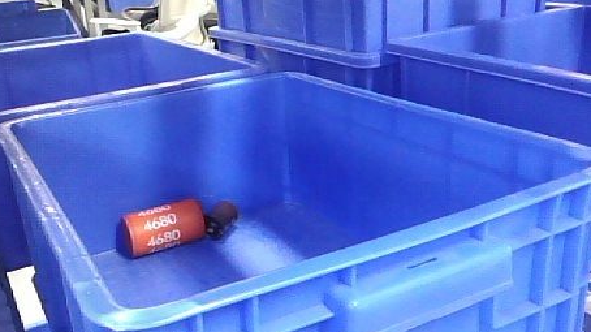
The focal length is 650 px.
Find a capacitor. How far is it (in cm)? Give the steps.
Position in the image: (162, 228)
Edges: (117, 239), (236, 209)
Apparent size = sqrt((236 - 117)^2 + (239 - 209)^2) = 123 px
Actual size: about 12.8 cm
Depth = focal length * actual size / apparent size = 650 * 12.8 / 123 = 67.6 cm
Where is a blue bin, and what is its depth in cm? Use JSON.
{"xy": [460, 287], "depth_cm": 33.4}
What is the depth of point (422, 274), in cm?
32.2
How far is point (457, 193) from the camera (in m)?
0.497
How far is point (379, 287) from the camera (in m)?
0.313
